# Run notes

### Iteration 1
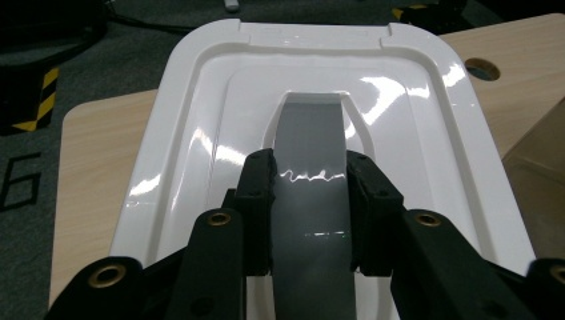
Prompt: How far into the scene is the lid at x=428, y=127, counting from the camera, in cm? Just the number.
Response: 18.9


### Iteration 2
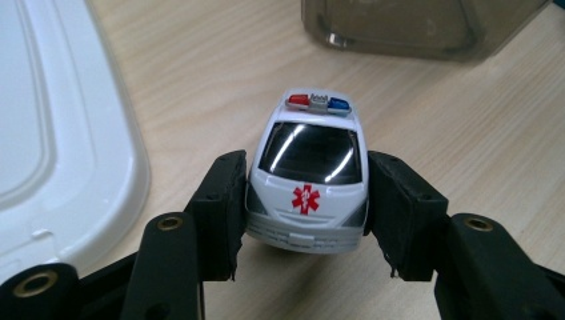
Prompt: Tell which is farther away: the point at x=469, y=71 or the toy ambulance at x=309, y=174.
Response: point at x=469, y=71

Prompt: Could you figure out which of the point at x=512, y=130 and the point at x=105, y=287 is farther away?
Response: point at x=512, y=130


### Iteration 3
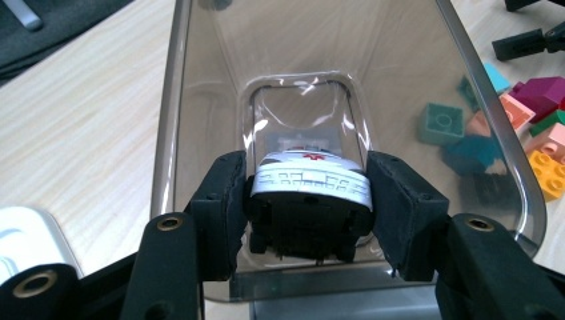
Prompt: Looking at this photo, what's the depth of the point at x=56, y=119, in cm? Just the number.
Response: 30.3


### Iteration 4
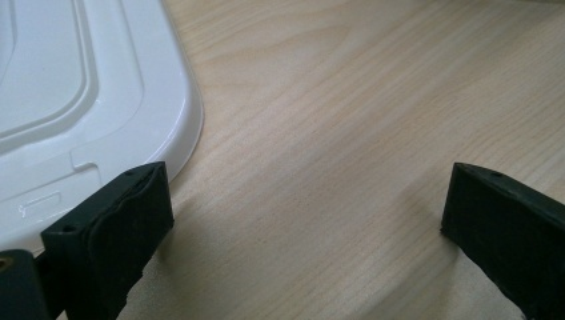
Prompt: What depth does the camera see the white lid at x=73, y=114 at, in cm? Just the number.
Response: 10.8

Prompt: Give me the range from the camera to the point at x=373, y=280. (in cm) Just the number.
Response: 9.1

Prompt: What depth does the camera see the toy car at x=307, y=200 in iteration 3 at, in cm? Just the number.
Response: 9.2


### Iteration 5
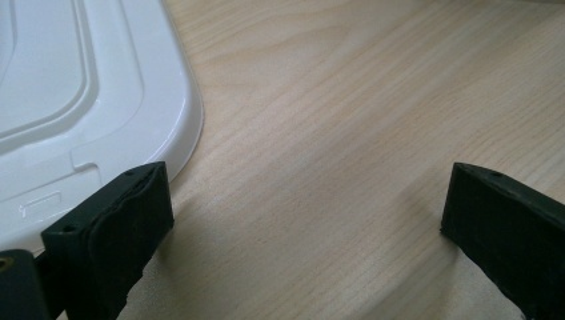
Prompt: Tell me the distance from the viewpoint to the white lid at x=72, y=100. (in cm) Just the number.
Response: 10.9

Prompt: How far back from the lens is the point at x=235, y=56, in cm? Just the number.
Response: 13.2


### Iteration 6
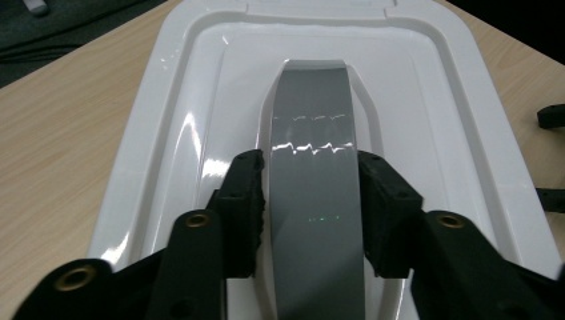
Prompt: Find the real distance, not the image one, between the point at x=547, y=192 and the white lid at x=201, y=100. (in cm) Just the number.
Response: 27.3

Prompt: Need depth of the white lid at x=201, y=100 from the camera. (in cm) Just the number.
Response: 12.8

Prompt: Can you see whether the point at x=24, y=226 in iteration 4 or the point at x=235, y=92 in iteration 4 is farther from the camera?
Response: point at x=235, y=92 in iteration 4

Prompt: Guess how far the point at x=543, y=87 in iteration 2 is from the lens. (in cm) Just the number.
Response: 17.9

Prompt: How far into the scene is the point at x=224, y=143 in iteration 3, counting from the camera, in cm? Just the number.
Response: 24.5

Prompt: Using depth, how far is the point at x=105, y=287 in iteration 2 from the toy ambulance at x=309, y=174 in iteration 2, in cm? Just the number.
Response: 5.8

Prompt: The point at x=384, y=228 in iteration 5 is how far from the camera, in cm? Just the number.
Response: 9.8

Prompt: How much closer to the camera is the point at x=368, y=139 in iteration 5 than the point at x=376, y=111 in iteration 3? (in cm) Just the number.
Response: 17.2

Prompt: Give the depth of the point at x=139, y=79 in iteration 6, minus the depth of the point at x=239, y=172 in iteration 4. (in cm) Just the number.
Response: 20.0

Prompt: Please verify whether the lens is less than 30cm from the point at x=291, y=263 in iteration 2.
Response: Yes

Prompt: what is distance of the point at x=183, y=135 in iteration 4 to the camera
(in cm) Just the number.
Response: 10.2

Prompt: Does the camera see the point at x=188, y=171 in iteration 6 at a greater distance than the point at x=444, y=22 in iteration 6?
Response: No

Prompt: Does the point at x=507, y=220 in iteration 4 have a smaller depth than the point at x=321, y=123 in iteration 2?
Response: Yes

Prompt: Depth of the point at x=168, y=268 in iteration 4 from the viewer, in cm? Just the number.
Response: 9.2

